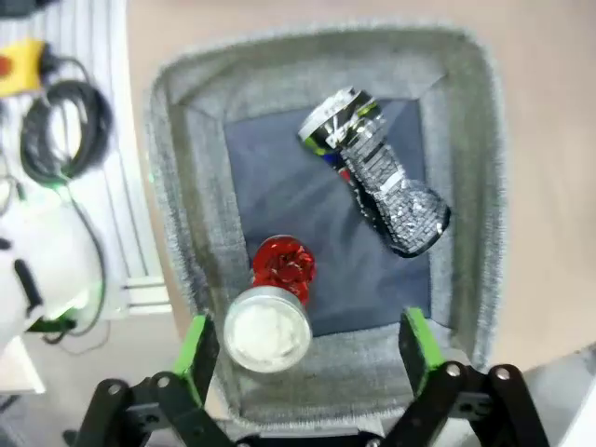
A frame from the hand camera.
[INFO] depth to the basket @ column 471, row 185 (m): 0.239
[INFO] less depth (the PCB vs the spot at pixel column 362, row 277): No PCB visible.
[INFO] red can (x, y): column 278, row 303
